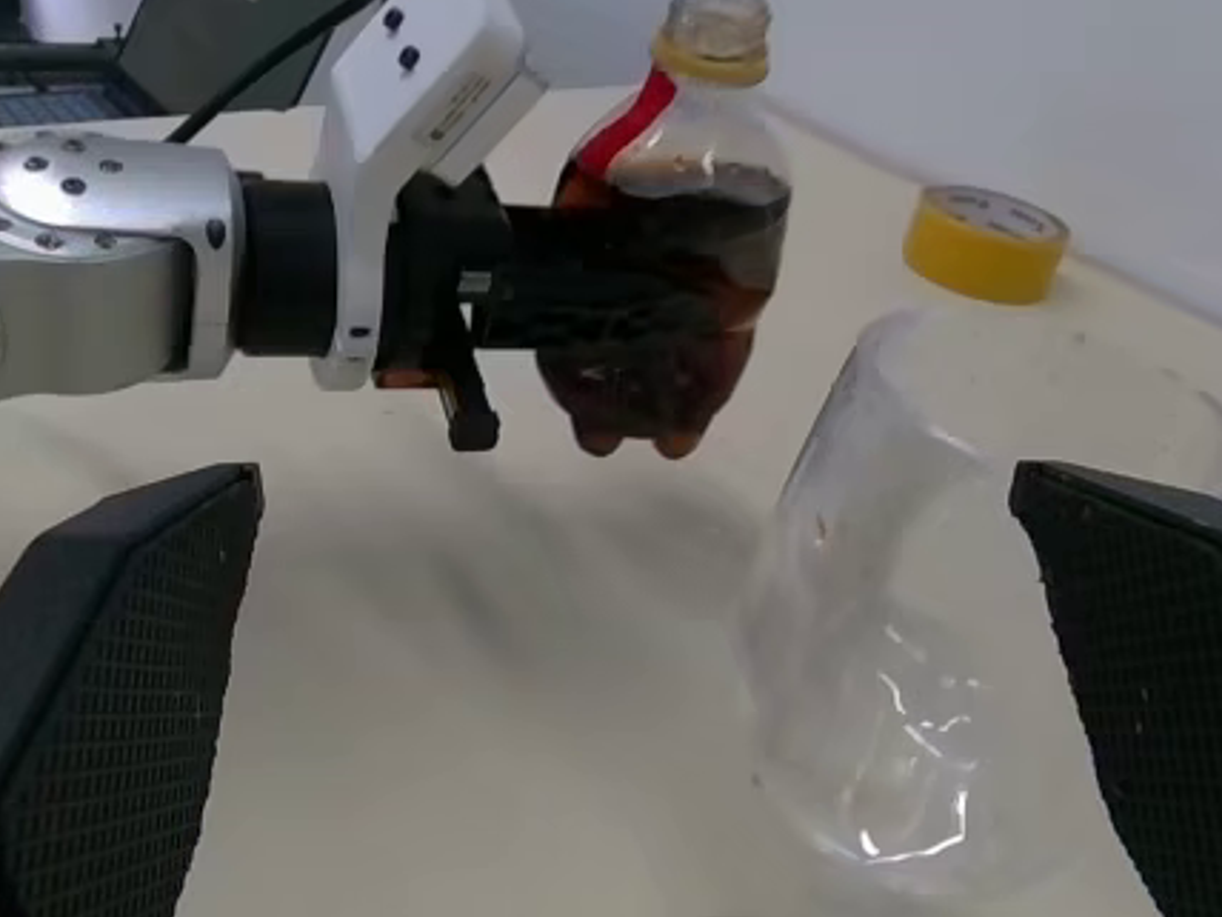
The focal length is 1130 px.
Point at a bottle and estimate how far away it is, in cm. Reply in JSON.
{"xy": [692, 175], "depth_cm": 29.5}
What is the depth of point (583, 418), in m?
0.347
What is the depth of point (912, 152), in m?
0.790
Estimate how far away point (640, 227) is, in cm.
30.2
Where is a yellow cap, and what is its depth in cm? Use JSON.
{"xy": [989, 247], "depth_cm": 61.5}
